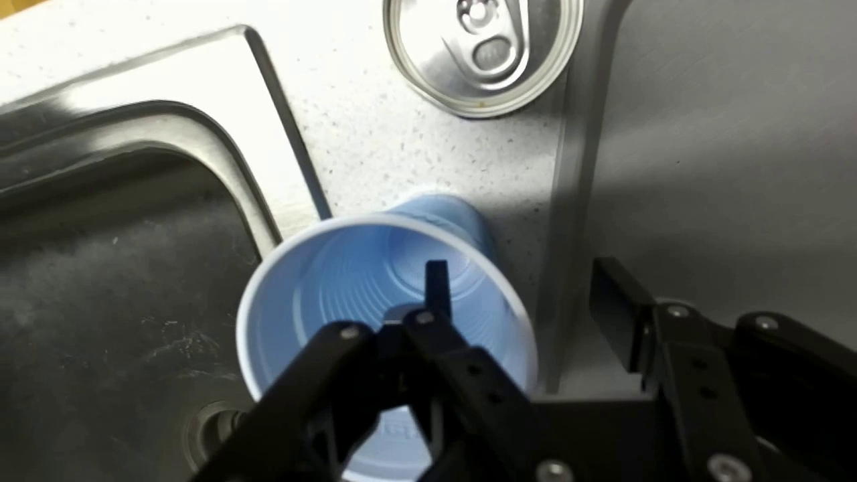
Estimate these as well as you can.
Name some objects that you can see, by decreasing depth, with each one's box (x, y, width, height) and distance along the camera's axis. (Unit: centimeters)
stainless steel sink: [0, 27, 329, 455], 39.4 cm
silver metal can: [384, 0, 199, 118], 13.3 cm

